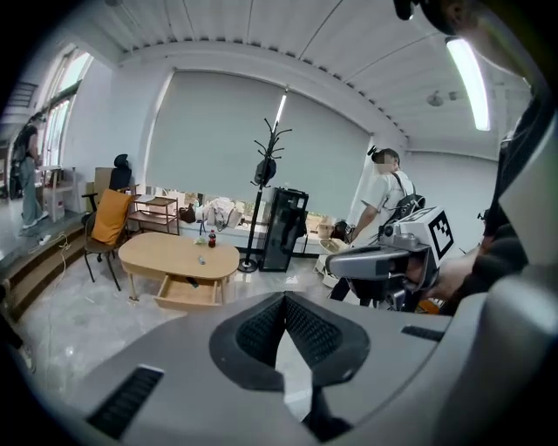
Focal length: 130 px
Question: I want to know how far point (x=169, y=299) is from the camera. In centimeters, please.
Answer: In this image, the depth of point (x=169, y=299) is roughly 54.7 cm.

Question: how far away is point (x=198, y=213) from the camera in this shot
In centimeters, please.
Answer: Point (x=198, y=213) sits 161.9 cm from the camera.

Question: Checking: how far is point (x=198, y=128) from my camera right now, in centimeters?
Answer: Point (x=198, y=128) lies at roughly 137.7 cm from the camera.

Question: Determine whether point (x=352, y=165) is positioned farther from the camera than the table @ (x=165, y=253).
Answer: Yes

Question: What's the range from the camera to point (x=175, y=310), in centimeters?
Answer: Point (x=175, y=310) is at a depth of 58.4 cm.

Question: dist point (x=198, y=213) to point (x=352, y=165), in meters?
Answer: The distance from point (x=198, y=213) to point (x=352, y=165) is 2.608 m.

